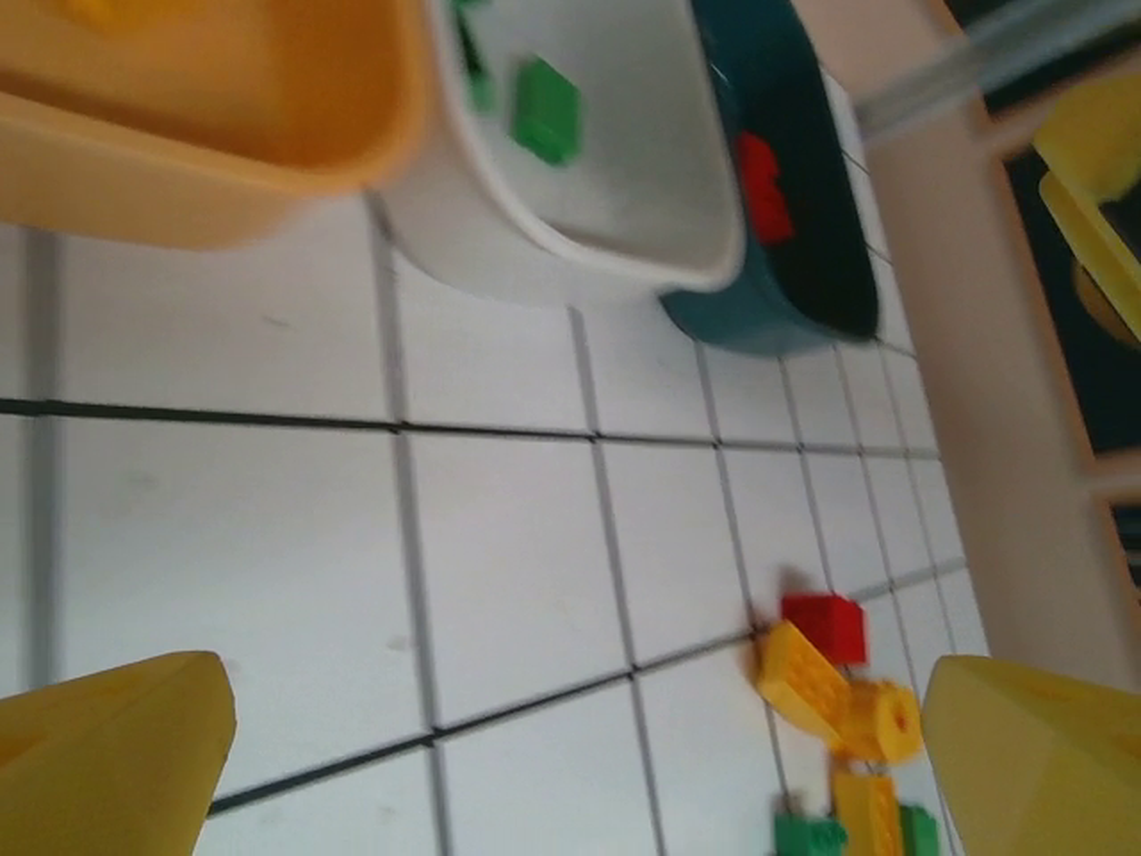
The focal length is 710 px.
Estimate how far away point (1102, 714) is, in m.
0.073
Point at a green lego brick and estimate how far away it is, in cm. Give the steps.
Pixel: (548, 111)
Opposite edges: (546, 63), (546, 161)
Span in pixels = 161 - 63 = 98 px
Physical span ~ 4.4 cm
Distance = focal length * physical span / span in pixels = 710 * 4.4 / 98 = 31.9 cm
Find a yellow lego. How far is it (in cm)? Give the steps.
Pixel: (865, 798)
Opposite edges: (837, 813), (899, 813)
Span in pixels = 899 - 837 = 62 px
Physical span ~ 3.4 cm
Distance = focal length * physical span / span in pixels = 710 * 3.4 / 62 = 38.9 cm
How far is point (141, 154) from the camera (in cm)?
13.4
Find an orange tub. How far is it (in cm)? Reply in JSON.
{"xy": [184, 123], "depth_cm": 20.6}
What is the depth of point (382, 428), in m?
0.234
